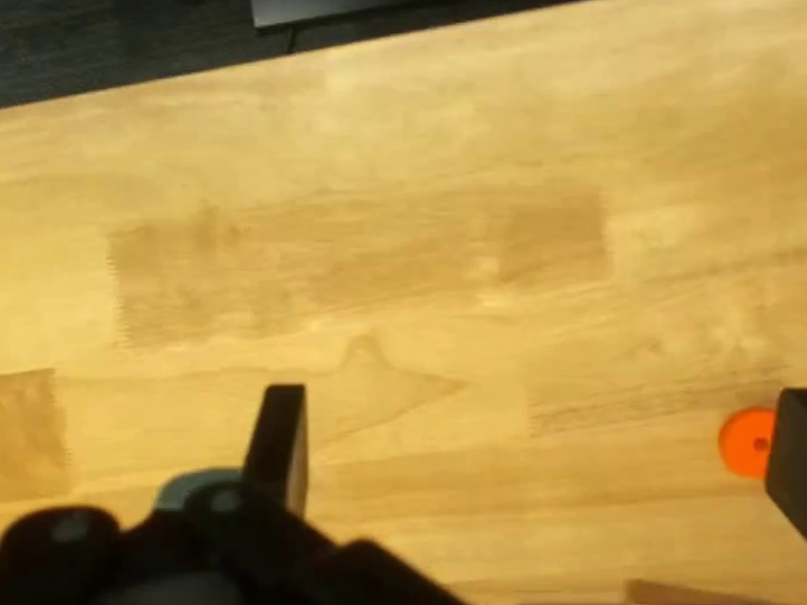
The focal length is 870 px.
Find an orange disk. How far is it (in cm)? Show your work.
Location: (748, 426)
Opposite edges: (739, 475), (750, 408)
Size in the image = √((750 - 739)² + (475 - 408)²) = 68 px
Physical size ≈ 3.6 cm
Depth = focal length × physical size / size in the image = 870 × 3.6 / 68 = 46.1 cm
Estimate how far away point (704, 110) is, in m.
0.435
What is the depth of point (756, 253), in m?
0.441
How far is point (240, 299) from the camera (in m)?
0.481
